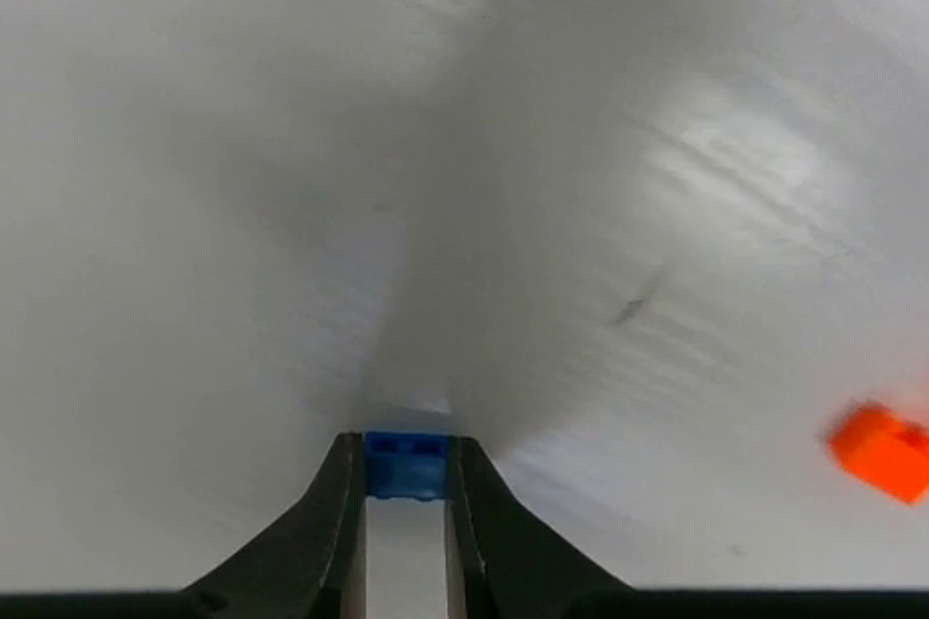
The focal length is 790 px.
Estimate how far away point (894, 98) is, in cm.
11.2
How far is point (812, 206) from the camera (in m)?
0.121
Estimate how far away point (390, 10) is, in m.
0.115
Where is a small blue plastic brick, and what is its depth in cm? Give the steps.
Position in the image: (404, 464)
Endpoints: (403, 497), (407, 434)
Size in pixels = √((407 - 403)² + (497 - 434)²) = 63 px
Physical size ≈ 1.2 cm
Depth = focal length × physical size / size in pixels = 790 × 1.2 / 63 = 15.0 cm
